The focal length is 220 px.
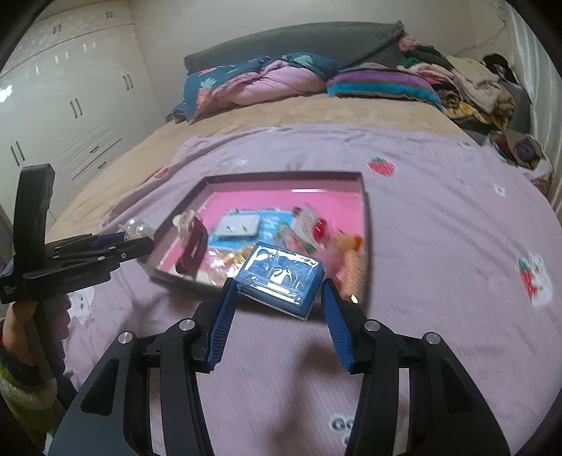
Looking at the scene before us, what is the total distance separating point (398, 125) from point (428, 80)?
0.921 m

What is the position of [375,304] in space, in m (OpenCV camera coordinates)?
(0.100, 0.077, 0.199)

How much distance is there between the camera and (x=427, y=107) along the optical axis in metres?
0.706

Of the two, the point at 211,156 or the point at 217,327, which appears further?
the point at 211,156

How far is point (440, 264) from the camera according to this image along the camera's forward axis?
0.674 ft

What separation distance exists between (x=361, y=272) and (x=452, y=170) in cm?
34.9

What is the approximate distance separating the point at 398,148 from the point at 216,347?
20.46 inches

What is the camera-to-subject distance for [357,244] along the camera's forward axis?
0.232 m

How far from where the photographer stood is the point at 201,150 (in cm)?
58.9

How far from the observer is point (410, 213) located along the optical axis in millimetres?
274

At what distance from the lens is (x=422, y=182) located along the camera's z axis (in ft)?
1.046

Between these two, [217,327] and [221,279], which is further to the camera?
[221,279]

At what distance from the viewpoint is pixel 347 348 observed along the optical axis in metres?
0.065

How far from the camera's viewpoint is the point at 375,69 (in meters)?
0.818

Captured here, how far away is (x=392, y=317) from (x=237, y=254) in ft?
0.663

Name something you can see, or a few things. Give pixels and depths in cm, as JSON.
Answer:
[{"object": "tan bedsheet", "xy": [281, 112], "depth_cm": 83.7}, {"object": "pearl clip", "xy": [139, 226], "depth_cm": 19.4}]

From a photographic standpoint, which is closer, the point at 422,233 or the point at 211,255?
the point at 422,233

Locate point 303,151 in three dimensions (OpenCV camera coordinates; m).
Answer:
(0.056, -0.185, 0.476)
